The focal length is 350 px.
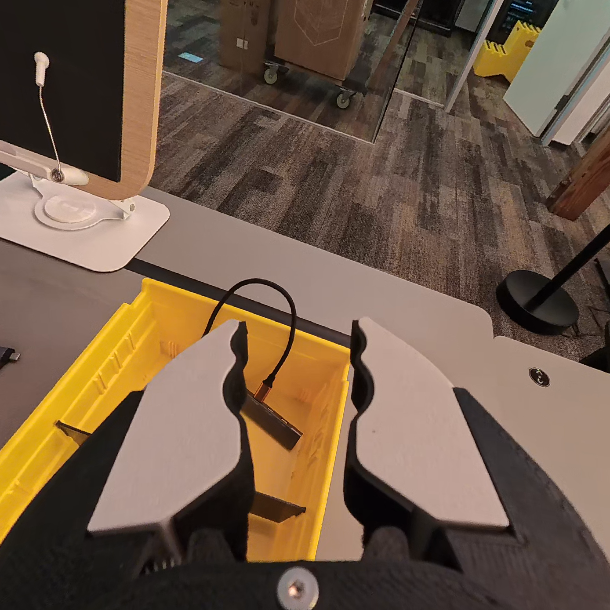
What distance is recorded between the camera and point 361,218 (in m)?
2.001

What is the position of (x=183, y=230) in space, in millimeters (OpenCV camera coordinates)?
(-182, -107, 546)

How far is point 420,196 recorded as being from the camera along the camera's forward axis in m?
2.315

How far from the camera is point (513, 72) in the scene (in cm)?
439.0

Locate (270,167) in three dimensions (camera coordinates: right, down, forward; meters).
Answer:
(-0.195, -0.780, 2.159)

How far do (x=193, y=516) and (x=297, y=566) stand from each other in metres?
0.023

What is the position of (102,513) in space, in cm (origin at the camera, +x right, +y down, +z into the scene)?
(-3.7, 3.8, 6.0)

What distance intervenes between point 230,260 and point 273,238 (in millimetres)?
90

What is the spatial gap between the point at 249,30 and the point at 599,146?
98.06 inches

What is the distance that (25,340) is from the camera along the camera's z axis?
37.6 centimetres

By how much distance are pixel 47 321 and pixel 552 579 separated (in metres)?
0.477

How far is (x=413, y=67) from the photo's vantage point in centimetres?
420.0

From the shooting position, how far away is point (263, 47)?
2.891 m

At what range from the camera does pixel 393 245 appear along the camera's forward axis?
190.8 centimetres

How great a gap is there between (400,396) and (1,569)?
0.084m

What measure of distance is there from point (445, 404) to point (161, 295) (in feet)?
1.020

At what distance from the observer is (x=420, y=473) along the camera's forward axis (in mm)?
68

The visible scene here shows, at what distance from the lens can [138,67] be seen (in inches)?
12.60
